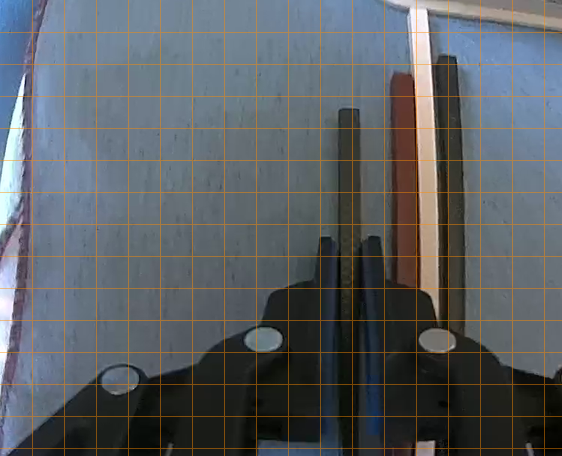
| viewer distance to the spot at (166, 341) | 12.4 cm |
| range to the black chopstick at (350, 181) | 13.9 cm |
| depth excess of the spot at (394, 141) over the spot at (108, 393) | 7.0 cm |
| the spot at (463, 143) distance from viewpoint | 14.3 cm |
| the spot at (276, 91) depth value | 14.6 cm |
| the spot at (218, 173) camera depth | 13.8 cm |
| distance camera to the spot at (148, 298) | 12.7 cm |
